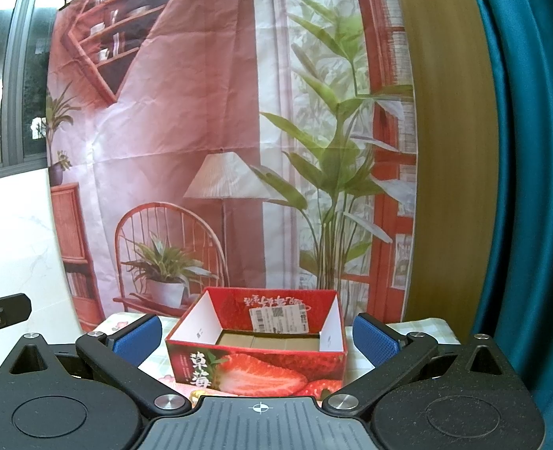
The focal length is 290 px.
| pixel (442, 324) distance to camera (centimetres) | 69.4 |
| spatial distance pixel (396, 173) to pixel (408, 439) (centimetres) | 74.6 |
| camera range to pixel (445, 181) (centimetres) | 71.5 |
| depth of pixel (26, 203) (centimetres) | 94.8 |
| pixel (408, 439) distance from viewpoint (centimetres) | 4.1 |
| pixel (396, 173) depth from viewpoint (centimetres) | 71.0 |
